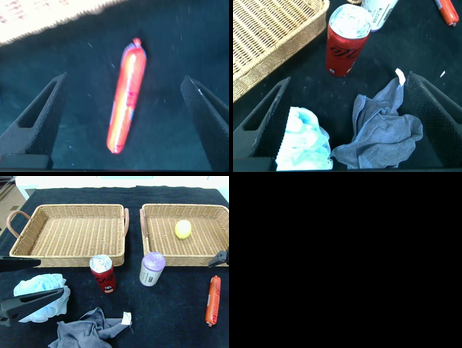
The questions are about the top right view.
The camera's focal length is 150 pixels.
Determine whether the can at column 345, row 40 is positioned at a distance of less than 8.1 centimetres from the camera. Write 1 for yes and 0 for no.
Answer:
0
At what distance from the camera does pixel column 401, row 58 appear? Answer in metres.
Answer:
0.363 metres.
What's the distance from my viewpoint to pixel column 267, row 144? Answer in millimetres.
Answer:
74 millimetres.
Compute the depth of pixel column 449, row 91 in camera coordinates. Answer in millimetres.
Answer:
366 millimetres.
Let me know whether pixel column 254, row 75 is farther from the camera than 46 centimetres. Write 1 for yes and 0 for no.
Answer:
0
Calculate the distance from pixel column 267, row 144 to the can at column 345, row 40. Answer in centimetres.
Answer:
15.1 centimetres.
